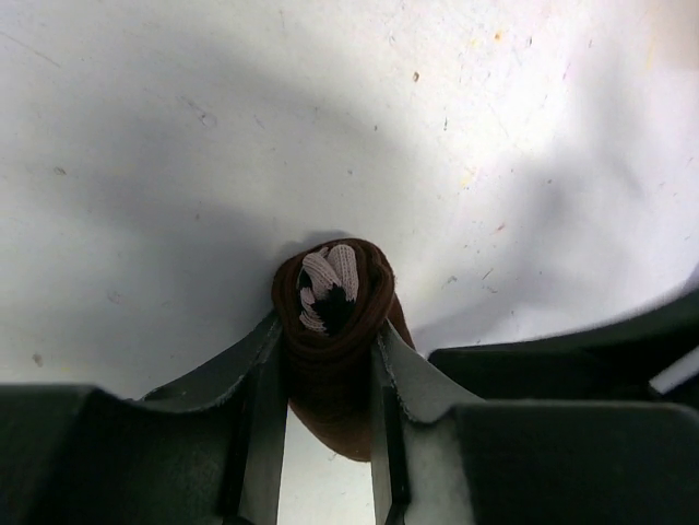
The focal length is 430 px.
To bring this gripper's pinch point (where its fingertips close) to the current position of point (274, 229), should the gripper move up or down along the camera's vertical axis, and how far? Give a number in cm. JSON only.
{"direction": "up", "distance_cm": 2.9}

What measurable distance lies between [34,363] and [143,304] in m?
0.030

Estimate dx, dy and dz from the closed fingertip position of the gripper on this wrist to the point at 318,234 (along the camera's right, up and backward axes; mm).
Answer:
(-4, 28, -2)

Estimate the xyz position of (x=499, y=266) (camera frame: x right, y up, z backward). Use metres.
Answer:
(0.085, -0.001, -0.238)

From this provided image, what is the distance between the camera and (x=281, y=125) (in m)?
0.125

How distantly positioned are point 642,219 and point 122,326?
389 mm

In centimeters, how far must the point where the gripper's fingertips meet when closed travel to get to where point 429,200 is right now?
6.7

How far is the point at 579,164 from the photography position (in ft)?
0.804

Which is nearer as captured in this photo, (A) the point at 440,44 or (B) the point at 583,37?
(A) the point at 440,44

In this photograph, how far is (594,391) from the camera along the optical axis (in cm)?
17.6

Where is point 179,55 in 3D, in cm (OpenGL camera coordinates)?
(-4.0, 5.0, -10.2)

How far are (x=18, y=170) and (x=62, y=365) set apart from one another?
0.054 metres

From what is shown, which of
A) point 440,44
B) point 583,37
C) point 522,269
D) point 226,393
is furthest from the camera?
point 522,269

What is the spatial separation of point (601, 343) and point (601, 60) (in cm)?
14.4

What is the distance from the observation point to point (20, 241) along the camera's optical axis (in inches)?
3.87

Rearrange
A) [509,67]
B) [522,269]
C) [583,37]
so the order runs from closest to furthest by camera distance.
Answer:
[509,67] < [583,37] < [522,269]

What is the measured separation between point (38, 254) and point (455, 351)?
0.518ft

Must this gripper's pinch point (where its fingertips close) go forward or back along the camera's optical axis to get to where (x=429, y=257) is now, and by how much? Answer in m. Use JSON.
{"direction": "forward", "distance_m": 0.047}

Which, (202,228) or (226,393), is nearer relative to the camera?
(226,393)

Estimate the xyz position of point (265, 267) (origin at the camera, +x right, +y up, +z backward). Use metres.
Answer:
(-0.027, -0.001, -0.143)

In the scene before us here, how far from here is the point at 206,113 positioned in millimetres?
111

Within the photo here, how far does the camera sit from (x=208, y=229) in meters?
0.125

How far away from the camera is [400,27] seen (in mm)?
135

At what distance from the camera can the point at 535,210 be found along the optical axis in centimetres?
23.6

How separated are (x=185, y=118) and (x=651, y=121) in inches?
11.93

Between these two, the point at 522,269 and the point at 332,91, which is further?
the point at 522,269

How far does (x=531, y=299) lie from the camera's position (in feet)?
0.928
